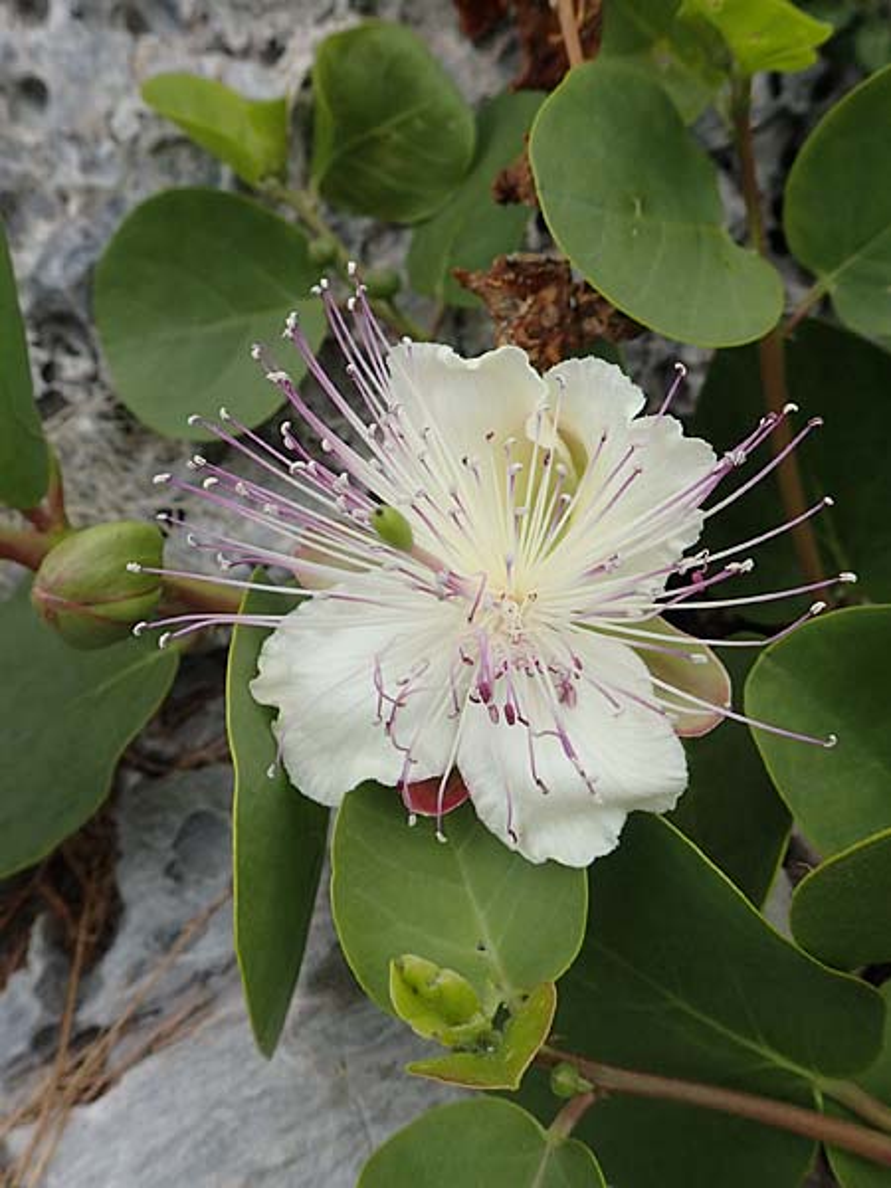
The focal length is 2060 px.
Input: Tell me which of the spot at (56, 16) and the green flower bud at (99, 583) is more distant from the lens.
Output: spot at (56, 16)
Input: the round green leaf at (266, 844) vs the spot at (420, 141), which is further away
Output: spot at (420, 141)
Input: please estimate depth for the white petal at (598, 747)
Answer in cm. Roughly is fine.
Output: 22
Input: Estimate how far from the lens the spot at (632, 737) is. Answer in cm. Roughly is fine.
Output: 22
Input: Find the distance between the spot at (577, 985) and the camera. Answer in cm. Roughly is fine.
Output: 24
